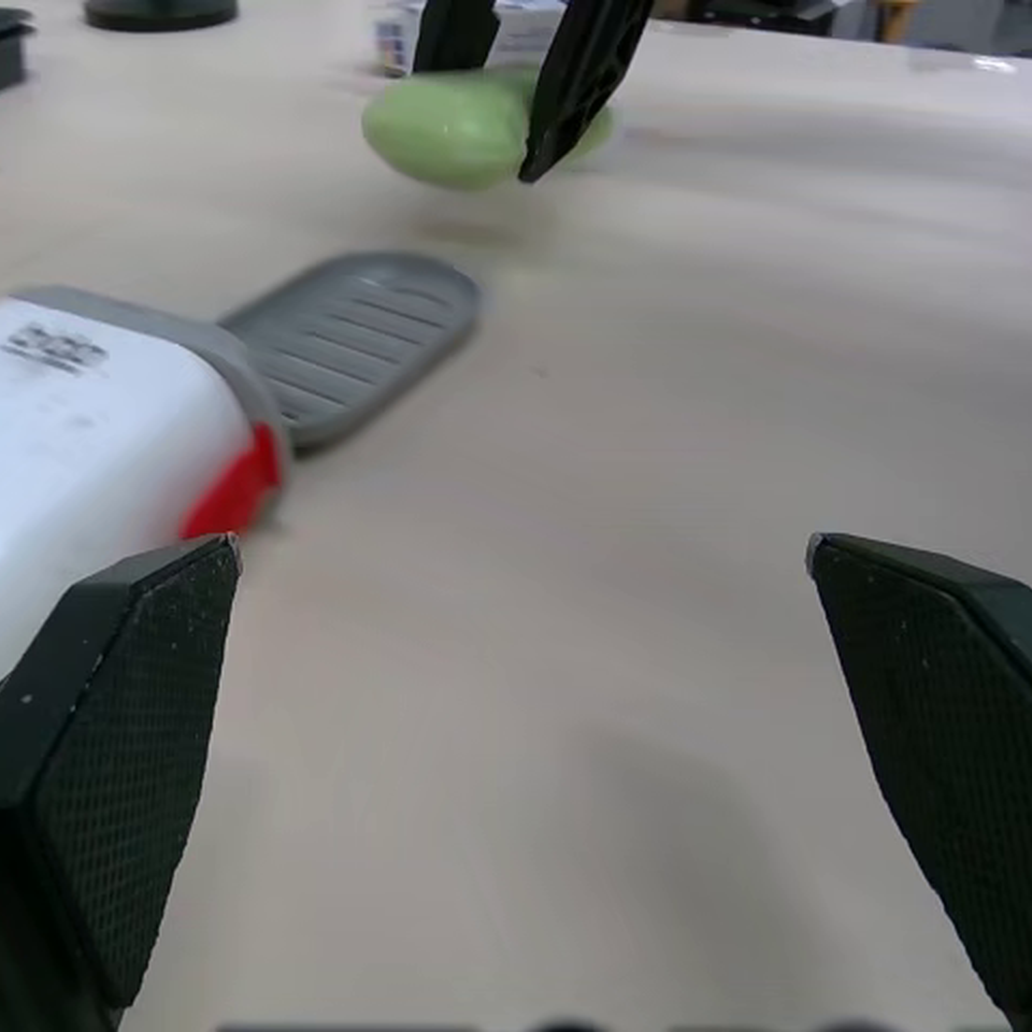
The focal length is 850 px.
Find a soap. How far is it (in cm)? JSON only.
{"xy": [450, 130], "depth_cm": 22.2}
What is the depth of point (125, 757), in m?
0.068
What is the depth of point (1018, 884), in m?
0.065
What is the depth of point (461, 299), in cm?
24.2
